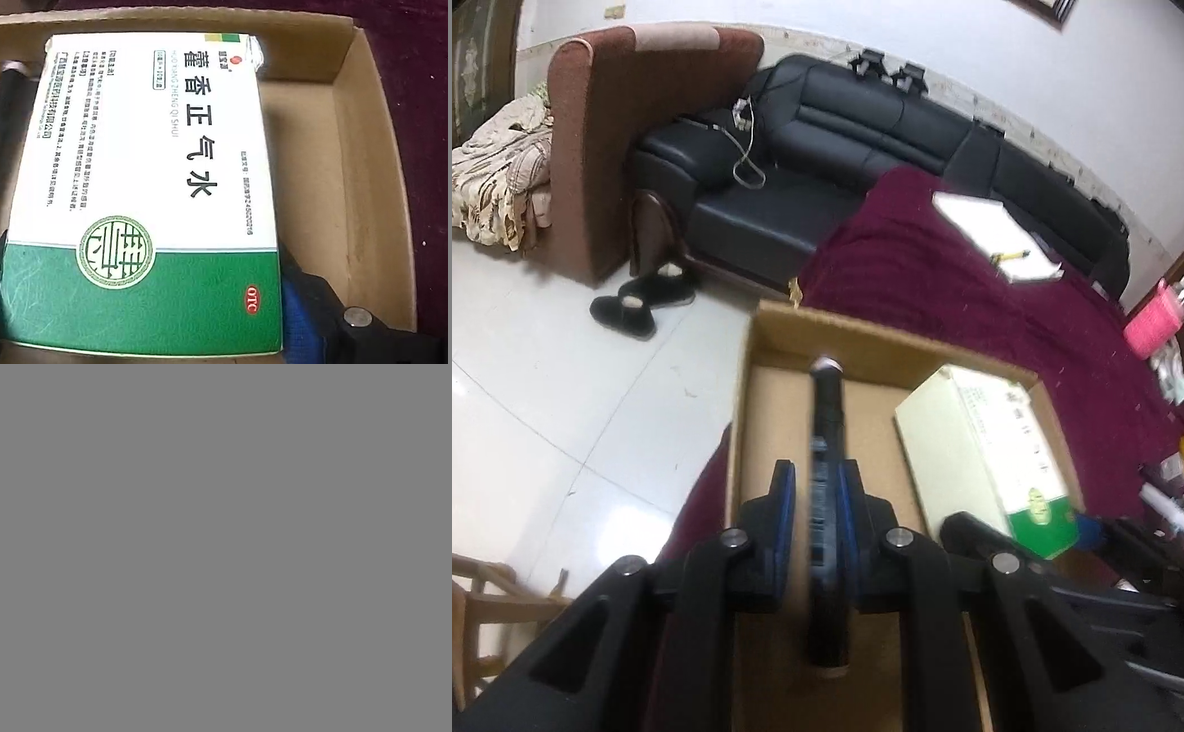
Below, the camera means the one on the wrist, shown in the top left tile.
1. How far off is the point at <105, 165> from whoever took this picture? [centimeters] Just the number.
9.7
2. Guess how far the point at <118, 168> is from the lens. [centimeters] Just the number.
9.7
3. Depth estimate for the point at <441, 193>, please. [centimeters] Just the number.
15.3
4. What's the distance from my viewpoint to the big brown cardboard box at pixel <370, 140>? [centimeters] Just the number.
13.8
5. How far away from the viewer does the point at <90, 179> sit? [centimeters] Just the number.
9.5
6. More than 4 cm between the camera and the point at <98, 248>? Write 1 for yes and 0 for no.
1
